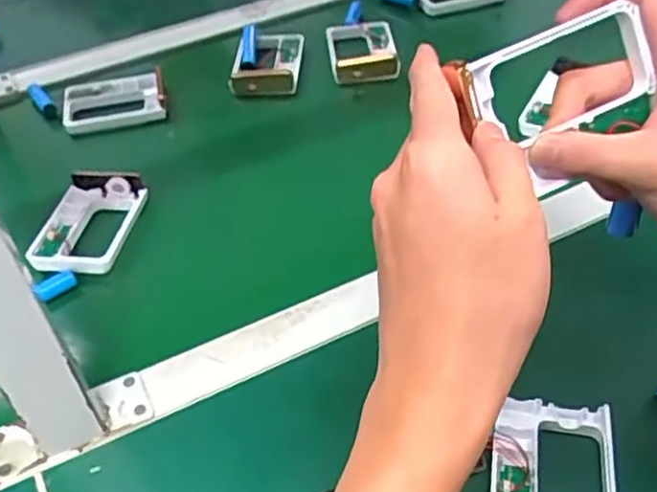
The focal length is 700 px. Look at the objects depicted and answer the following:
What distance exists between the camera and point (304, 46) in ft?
2.58

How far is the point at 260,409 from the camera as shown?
451 mm

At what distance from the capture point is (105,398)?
455 mm

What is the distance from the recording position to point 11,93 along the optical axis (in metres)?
0.75

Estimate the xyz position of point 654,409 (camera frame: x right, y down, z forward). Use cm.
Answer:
(20.5, 10.3, 43.3)

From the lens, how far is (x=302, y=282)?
2.303 ft

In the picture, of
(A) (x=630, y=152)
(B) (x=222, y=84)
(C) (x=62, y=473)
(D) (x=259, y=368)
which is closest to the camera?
(A) (x=630, y=152)

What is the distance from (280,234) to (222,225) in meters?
0.06

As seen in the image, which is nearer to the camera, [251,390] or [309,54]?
[251,390]

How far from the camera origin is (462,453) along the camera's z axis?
231 mm

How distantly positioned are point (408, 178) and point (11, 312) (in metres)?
0.21

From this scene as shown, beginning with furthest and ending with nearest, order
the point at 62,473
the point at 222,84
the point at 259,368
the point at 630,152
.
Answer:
the point at 222,84, the point at 259,368, the point at 62,473, the point at 630,152

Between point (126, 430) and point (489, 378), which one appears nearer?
point (489, 378)

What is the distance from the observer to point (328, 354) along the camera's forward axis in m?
0.47

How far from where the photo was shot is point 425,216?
0.25m

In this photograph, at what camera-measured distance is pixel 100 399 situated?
45.4 centimetres

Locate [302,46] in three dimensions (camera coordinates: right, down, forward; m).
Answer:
(-0.029, -0.218, 0.787)

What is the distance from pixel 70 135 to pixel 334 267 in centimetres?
29.0

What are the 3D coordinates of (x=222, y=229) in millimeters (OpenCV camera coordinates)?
(-101, -15, 676)

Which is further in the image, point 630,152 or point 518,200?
point 630,152

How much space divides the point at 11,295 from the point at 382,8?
632 mm

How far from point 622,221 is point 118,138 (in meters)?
0.49

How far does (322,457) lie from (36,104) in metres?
0.51
